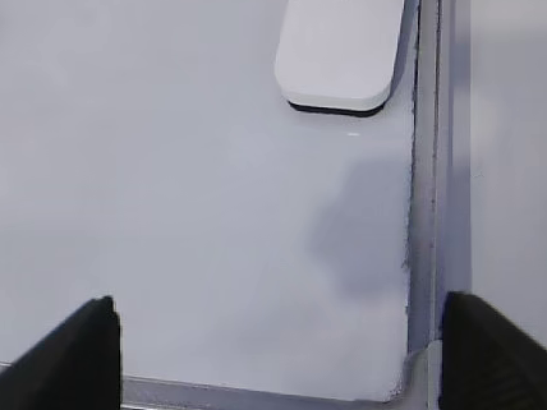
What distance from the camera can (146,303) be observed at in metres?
0.299

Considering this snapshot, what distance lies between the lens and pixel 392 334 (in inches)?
10.76

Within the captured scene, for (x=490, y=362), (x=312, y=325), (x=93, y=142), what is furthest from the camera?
(x=93, y=142)

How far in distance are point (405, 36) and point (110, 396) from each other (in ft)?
0.925

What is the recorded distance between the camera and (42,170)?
34.2cm

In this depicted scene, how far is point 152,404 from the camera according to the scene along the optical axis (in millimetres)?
270

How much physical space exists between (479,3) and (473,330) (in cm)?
29.5

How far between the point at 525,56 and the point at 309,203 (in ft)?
0.464

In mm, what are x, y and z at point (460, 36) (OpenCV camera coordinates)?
(103, -93, 345)

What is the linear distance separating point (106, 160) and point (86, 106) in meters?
0.040

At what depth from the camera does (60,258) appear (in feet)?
1.036

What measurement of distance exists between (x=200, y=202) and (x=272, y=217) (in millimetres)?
39

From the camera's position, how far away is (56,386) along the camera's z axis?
8.8 centimetres

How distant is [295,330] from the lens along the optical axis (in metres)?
0.282

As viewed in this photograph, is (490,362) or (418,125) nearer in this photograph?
(490,362)

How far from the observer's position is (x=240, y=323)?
28.7cm

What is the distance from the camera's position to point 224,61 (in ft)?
1.172

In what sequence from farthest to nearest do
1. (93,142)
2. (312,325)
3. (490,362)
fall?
(93,142)
(312,325)
(490,362)

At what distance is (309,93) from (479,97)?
0.090m

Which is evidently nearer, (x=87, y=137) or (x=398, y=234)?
(x=398, y=234)

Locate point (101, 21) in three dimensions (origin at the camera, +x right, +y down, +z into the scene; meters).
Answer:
(-0.105, -0.112, 0.386)

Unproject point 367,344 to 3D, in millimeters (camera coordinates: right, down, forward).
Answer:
(41, 61, 274)

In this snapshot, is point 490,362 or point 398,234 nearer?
point 490,362
